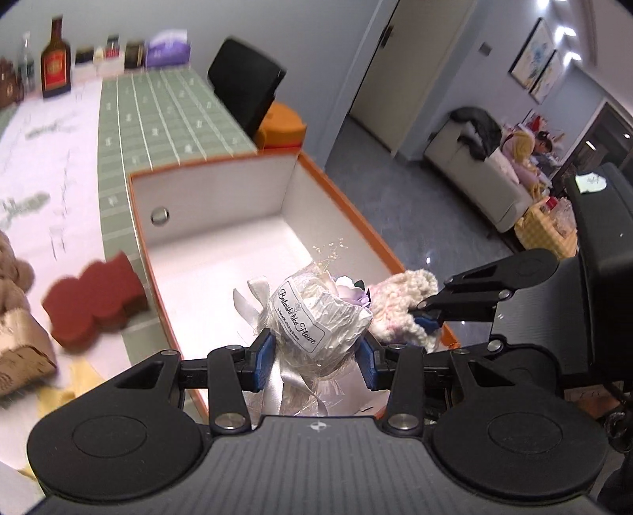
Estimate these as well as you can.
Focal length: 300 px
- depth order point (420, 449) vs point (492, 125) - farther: Point (492, 125)
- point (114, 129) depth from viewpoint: 44.6 cm
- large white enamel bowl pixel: Not found
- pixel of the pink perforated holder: Not in this picture
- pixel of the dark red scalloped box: (92, 300)
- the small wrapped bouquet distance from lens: 12.9 cm
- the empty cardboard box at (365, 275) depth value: No empty cardboard box visible
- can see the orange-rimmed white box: Yes
